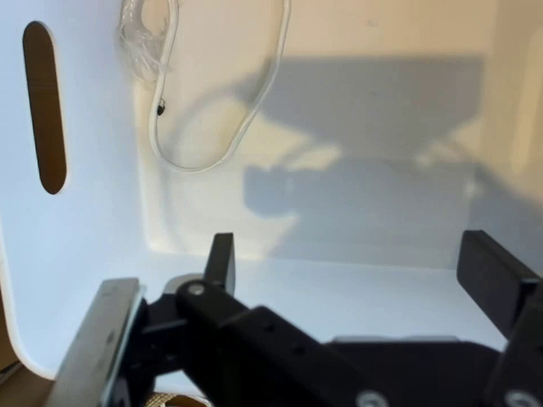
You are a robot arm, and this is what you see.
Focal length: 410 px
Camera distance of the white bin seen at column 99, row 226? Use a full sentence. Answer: The depth of the white bin seen at column 99, row 226 is 312 millimetres.
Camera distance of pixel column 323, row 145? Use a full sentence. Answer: The depth of pixel column 323, row 145 is 333 millimetres.
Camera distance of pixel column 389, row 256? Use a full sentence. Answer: The depth of pixel column 389, row 256 is 353 millimetres.
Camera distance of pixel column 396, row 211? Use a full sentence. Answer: The depth of pixel column 396, row 211 is 342 millimetres.
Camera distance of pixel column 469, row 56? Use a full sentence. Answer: The depth of pixel column 469, row 56 is 304 millimetres.
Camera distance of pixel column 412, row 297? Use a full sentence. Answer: The depth of pixel column 412, row 297 is 311 millimetres.
